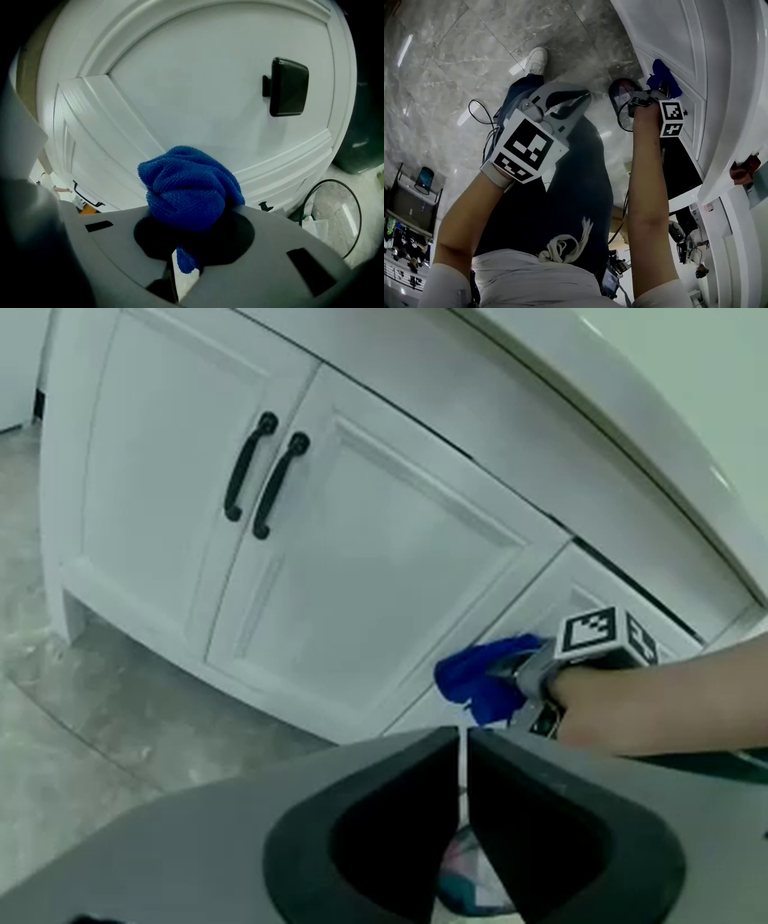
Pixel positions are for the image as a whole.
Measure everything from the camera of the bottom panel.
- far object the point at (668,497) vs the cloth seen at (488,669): the cloth seen at (488,669)
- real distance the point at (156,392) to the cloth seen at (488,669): 47.9 cm
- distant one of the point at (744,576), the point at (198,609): the point at (198,609)
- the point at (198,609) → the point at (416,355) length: 40.3 cm
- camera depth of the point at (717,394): 47.9 cm
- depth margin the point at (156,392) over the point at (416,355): 5.7 cm
